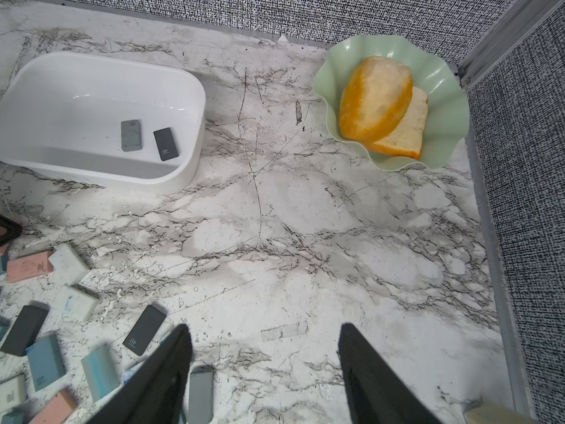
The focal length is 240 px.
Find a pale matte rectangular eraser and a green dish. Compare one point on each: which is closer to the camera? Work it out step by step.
Pale matte rectangular eraser: pixel (65, 259), depth ≈ 29.3 cm
Green dish: pixel (446, 128), depth ≈ 34.8 cm
Depths: 29.3 < 34.8
Closer: pale matte rectangular eraser
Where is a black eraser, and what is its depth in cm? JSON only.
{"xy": [147, 324], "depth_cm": 27.8}
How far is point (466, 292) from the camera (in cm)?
32.7
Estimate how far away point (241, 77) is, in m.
0.420
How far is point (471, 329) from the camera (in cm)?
31.2
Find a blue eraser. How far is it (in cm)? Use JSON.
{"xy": [44, 355], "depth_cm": 26.0}
